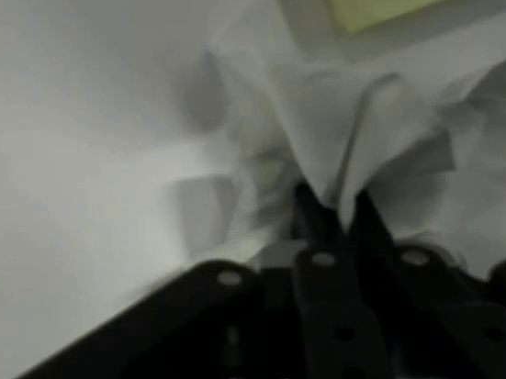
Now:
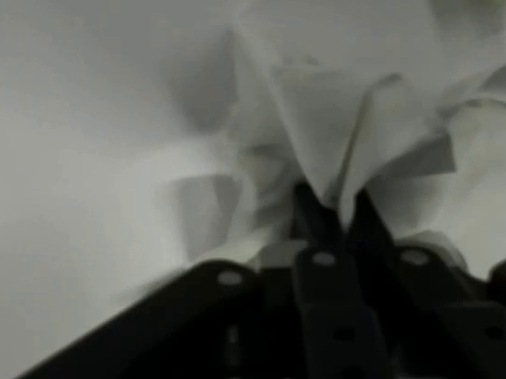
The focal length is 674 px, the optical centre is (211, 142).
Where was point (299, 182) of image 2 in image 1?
on the gripper
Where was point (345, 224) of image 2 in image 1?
on the gripper
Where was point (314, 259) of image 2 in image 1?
on the gripper
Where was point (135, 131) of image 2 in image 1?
[6, 159]
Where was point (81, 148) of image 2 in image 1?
out of view
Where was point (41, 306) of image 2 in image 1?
out of view
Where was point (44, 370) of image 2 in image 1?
on the gripper
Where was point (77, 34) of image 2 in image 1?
out of view
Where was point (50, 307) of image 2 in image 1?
out of view
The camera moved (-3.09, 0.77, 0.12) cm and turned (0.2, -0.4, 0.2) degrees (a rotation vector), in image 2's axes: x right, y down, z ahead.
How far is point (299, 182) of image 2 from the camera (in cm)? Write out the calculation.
Match in image 1: it moves with the camera, so can't triangulate
Depth ≈ 16.0 cm
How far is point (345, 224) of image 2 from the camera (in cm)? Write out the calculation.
Match in image 1: it moves with the camera, so can't triangulate
Depth ≈ 14.6 cm
